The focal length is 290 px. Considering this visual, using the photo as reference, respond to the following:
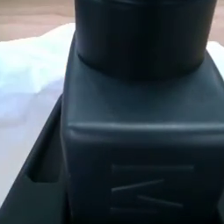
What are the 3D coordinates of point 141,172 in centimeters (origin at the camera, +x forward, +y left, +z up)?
(6.1, -0.6, -1.3)

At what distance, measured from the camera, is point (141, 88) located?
0.064 metres

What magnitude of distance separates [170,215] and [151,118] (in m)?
0.028

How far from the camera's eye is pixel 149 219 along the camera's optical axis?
0.233ft

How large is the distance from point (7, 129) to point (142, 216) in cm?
12.2

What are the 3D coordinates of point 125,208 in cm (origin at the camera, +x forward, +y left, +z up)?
(6.8, -0.3, -2.3)

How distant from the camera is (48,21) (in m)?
0.408

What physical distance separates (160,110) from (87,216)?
3.2 centimetres

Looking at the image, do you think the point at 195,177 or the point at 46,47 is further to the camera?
the point at 46,47

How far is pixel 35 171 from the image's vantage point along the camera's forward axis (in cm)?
8.4

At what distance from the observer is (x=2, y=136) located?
169 mm

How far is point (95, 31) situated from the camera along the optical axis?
63mm

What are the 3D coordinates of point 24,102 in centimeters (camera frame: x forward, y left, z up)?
(16.7, 5.1, 0.6)

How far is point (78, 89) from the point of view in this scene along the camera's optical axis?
0.207 feet

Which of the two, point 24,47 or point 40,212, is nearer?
point 40,212

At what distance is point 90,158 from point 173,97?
0.85 inches

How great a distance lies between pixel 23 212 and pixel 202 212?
4.4cm

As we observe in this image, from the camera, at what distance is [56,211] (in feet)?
0.236

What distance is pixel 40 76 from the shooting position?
164 millimetres

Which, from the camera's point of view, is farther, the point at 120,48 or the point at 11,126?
the point at 11,126

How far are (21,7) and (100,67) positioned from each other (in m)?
0.379
